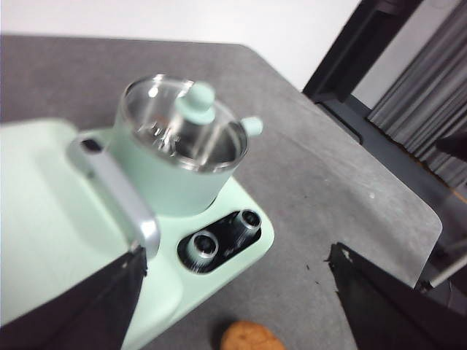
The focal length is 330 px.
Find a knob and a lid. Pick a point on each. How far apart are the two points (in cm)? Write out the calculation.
Knob: at (203, 244), depth ≈ 37.3 cm
Lid: at (176, 117), depth ≈ 37.5 cm
Difference in the image plane ≈ 14.8 cm
Depth difference = 37.5 − 37.3 = 0.2 cm
Straight-line distance = √(difference in the image plane² + depth difference²) = √(14.8² + 0.2²) = 14.8 cm
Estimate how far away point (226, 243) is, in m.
0.404
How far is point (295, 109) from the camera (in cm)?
91.6
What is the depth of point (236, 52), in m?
1.010
